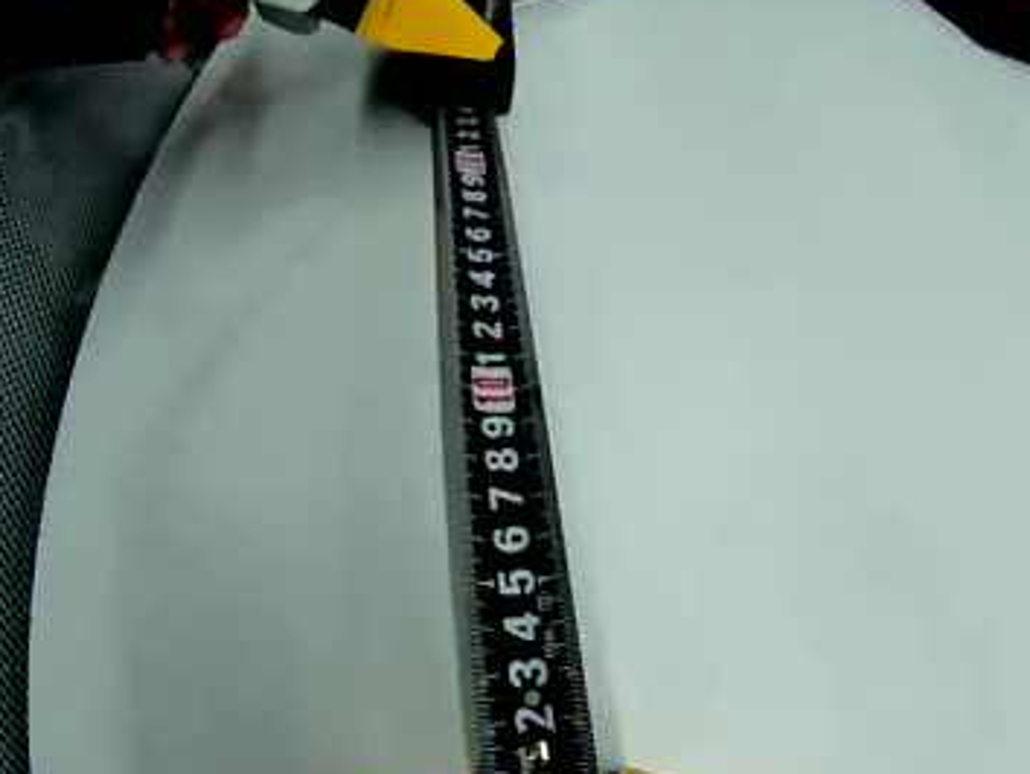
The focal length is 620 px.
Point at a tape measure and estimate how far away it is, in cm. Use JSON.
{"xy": [525, 679], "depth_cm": 11.5}
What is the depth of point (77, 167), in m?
0.216
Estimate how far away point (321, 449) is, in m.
0.160
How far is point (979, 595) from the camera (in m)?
0.137
